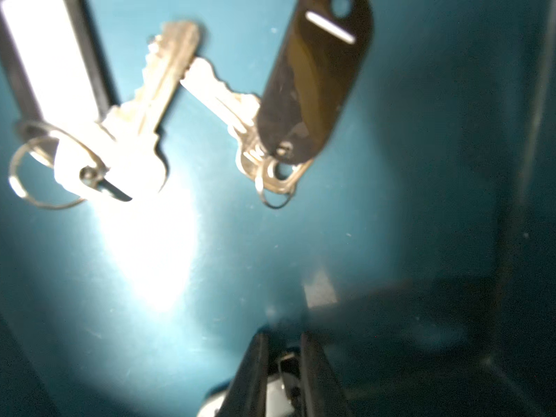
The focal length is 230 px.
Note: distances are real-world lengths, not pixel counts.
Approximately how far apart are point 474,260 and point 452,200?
0.030m

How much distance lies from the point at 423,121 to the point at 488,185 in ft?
0.121

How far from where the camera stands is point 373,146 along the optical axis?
0.254 feet

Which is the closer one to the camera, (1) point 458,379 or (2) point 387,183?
(2) point 387,183

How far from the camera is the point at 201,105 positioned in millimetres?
69

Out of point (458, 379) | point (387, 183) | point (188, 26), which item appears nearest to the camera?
point (188, 26)

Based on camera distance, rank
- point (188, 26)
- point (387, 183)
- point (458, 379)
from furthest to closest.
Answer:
point (458, 379), point (387, 183), point (188, 26)

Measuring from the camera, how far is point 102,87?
2.49 inches

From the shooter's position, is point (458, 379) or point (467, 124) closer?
point (467, 124)

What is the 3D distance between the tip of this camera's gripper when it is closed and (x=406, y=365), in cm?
6.1

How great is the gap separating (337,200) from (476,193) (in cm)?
5.4

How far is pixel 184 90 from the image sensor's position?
0.221 feet

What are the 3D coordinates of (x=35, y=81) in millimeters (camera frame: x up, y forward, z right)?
(30, 60, -60)

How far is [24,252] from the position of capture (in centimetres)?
7.5

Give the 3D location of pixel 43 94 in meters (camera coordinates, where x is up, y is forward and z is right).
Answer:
(0.027, 0.061, -0.059)

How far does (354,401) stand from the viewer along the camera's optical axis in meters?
0.104

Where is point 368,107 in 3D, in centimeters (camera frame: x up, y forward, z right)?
(3.0, 7.4, 2.9)

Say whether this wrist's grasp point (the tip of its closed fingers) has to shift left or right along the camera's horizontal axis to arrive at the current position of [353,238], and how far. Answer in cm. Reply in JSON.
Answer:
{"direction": "right", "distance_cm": 2.6}

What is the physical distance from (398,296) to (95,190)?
0.369ft

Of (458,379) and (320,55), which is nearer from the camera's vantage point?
(320,55)

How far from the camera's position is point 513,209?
88 mm

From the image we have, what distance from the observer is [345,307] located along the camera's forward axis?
9.5 cm

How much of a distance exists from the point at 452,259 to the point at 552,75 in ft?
0.213

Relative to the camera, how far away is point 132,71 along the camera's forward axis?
0.210 ft

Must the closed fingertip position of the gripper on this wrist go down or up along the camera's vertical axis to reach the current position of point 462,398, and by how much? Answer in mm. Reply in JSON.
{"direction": "down", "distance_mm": 25}

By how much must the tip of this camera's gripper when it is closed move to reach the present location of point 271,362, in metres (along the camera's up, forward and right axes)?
(-0.007, 0.001, -0.005)
